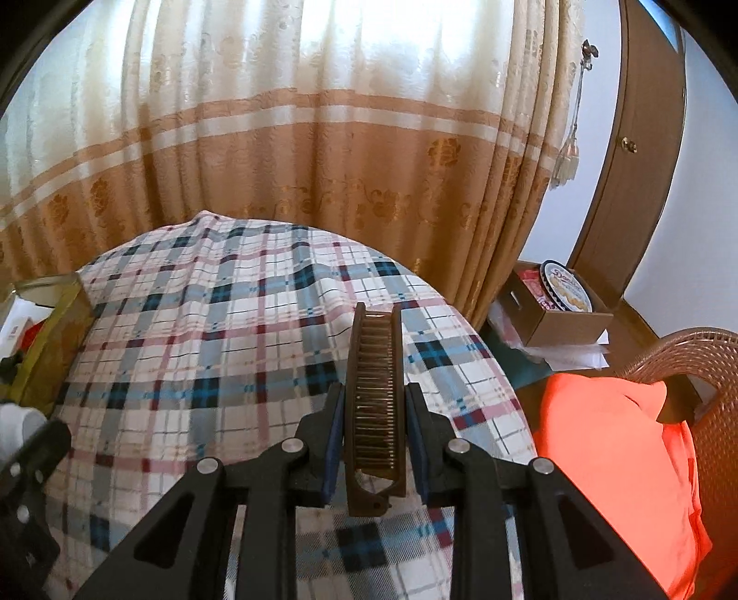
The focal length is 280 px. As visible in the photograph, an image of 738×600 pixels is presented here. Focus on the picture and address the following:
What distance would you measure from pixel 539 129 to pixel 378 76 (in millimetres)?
375

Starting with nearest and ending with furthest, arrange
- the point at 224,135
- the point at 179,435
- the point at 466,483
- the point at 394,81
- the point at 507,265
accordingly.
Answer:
1. the point at 466,483
2. the point at 179,435
3. the point at 224,135
4. the point at 394,81
5. the point at 507,265

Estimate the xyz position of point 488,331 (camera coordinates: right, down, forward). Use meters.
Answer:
(0.397, 0.046, 0.912)

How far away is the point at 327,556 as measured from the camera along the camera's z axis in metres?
0.098

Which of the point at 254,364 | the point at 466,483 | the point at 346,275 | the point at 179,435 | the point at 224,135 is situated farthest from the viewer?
the point at 224,135

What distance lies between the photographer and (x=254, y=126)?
1.222ft

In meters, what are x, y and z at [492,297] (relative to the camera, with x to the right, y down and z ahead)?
(0.352, -0.061, 0.776)

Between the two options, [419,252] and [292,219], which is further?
[419,252]

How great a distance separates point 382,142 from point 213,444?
58.3cm

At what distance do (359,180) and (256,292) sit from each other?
0.428 m

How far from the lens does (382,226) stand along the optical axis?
63.9 cm

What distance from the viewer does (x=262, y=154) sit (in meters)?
0.405

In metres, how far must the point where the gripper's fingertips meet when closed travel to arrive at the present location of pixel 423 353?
0.074

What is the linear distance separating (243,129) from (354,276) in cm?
37.4

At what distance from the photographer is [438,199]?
648mm

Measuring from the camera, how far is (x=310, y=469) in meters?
0.072

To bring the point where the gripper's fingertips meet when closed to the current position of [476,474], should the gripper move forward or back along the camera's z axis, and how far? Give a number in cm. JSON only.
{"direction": "back", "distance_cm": 6.5}

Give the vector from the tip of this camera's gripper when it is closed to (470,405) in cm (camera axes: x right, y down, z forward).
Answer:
(6.1, 1.8, 3.5)

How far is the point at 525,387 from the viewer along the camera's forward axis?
3.029 feet

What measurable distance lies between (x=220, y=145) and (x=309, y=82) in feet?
0.626

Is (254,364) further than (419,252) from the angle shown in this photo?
No

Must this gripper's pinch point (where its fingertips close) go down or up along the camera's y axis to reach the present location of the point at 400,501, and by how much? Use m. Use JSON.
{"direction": "down", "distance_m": 0.056}

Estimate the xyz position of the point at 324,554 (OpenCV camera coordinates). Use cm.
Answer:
(-2.2, 11.2, 9.9)

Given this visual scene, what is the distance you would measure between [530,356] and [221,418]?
82.7 cm

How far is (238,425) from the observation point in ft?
0.487

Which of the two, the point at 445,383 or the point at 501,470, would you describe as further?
the point at 445,383

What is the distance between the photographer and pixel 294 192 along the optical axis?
45.5cm
